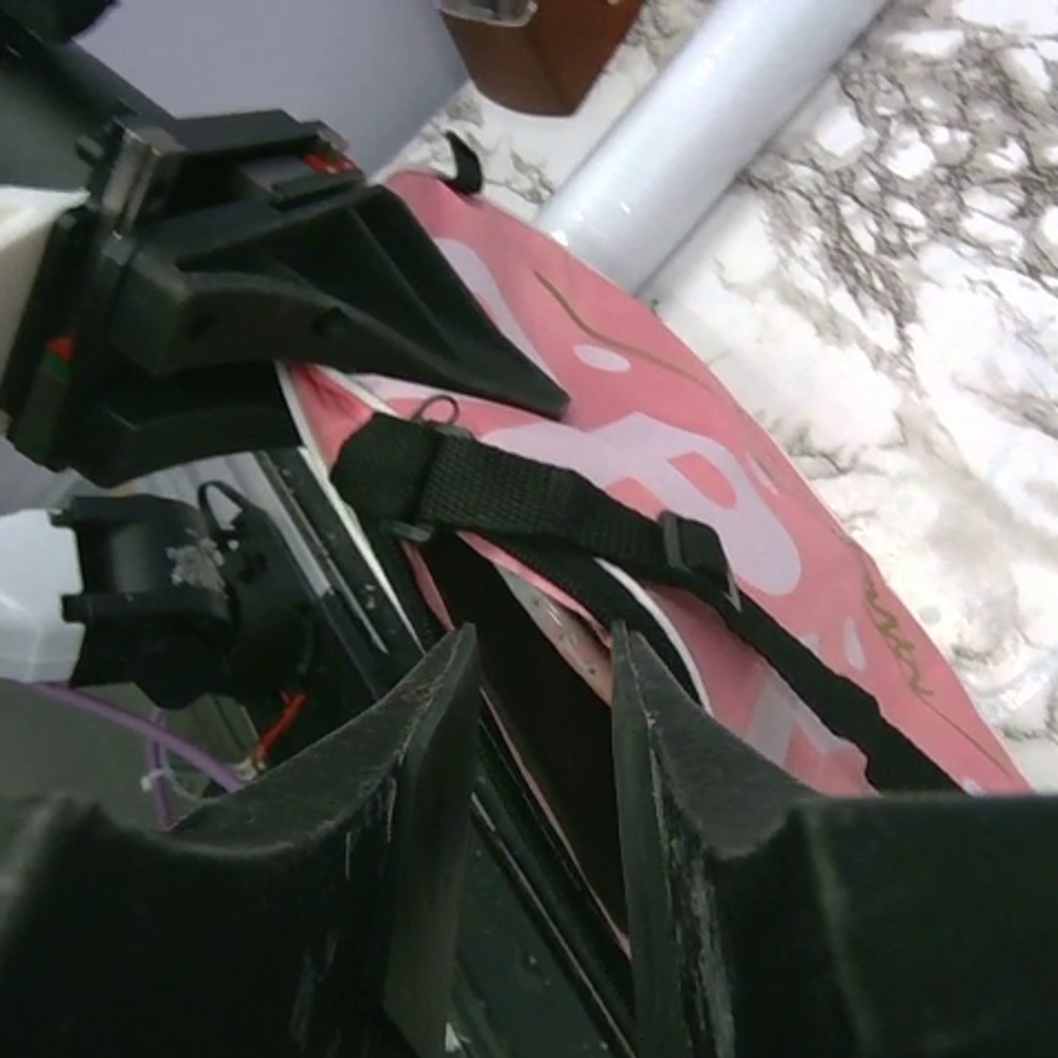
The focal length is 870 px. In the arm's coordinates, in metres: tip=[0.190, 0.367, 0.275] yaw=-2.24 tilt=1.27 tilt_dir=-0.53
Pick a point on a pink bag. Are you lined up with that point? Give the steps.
Pink bag: pixel (655, 438)
Going straight down, the gripper lands at: (815, 783)
Gap right in the image ≈ -0.009 m
Gap up in the image ≈ 0.087 m
Image right, in the arm's axes = (cos(yaw), sin(yaw)) = (cos(-2.24), sin(-2.24)) = (-0.620, -0.784)
Image up, in the arm's axes = (-sin(yaw), cos(yaw)) = (0.784, -0.620)
Move = gap right · image right + gap up · image up = -0.009 · (-0.620, -0.784) + 0.087 · (0.784, -0.620) = (0.074, -0.047) m
Goal = tip + move = (0.190, 0.367) + (0.074, -0.047) = (0.264, 0.320) m
Length of the move = √(0.074² + (-0.047)²) = 0.088 m
Lined up (within 0.02 m)? 0.088 ≥ 0.02, so no
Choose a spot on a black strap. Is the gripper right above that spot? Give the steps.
Black strap: pixel (424, 477)
Going straight down, the gripper lands at: (815, 783)
Gap right in the image ≈ -0.029 m
Gap up in the image ≈ 0.040 m
Image right, in the arm's axes = (cos(yaw), sin(yaw)) = (cos(-2.24), sin(-2.24)) = (-0.620, -0.784)
Image up, in the arm's axes = (-sin(yaw), cos(yaw)) = (0.784, -0.620)
Move = gap right · image right + gap up · image up = -0.029 · (-0.620, -0.784) + 0.040 · (0.784, -0.620) = (0.049, -0.002) m
Goal = tip + move = (0.190, 0.367) + (0.049, -0.002) = (0.239, 0.365) m
Length of the move = √(0.049² + (-0.002)²) = 0.049 m
Lined up (within 0.02 m)? 0.049 ≥ 0.02, so no
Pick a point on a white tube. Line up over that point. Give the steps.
White tube: pixel (759, 56)
Going straight down, the gripper lands at: (815, 783)
Gap right in the image ≈ 0.021 m, ignoring height (the point only appears left of the landing spot because of the viewpoint)
Gap up in the image ≈ 0.344 m
Image right, in the arm's axes = (cos(yaw), sin(yaw)) = (cos(-2.24), sin(-2.24)) = (-0.620, -0.784)
Image up, in the arm's axes = (-sin(yaw), cos(yaw)) = (0.784, -0.620)
Move = gap right · image right + gap up · image up = 0.021 · (-0.620, -0.784) + 0.344 · (0.784, -0.620) = (0.257, -0.230) m
Goal = tip + move = (0.190, 0.367) + (0.257, -0.230) = (0.447, 0.137) m
Length of the move = √(0.257² + (-0.230)²) = 0.345 m
Lined up before the move (within 0.02 m)? 0.345 ≥ 0.02, so no
